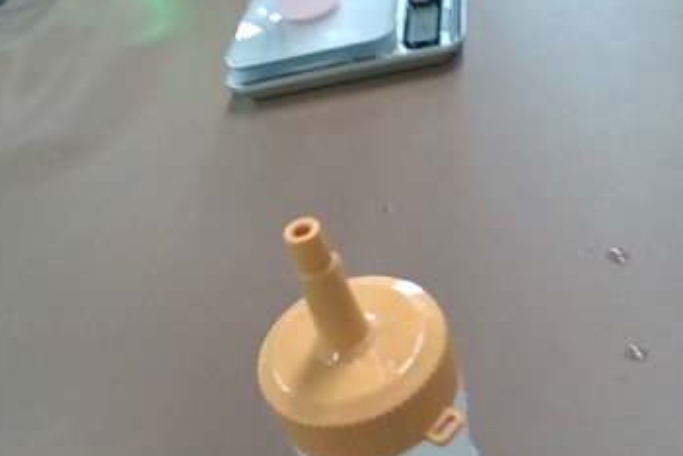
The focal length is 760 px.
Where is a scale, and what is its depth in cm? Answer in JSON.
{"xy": [395, 20], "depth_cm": 60.4}
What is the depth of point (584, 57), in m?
0.555
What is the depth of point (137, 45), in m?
0.795
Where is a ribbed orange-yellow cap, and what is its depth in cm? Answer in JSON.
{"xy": [357, 371], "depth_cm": 19.0}
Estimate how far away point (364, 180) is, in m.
0.523
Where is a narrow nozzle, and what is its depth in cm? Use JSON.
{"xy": [341, 320], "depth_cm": 18.8}
